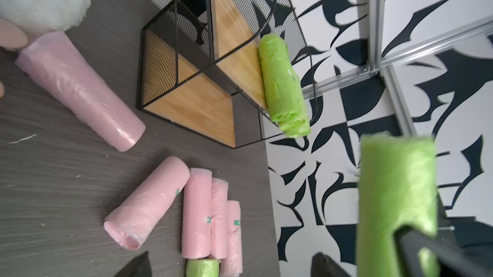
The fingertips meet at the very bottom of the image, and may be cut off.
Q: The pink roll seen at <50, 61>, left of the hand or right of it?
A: left
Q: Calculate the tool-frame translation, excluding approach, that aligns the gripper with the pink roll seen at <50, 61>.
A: 180 millimetres left, 77 millimetres up
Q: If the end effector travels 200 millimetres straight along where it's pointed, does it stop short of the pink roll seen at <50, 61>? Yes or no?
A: no
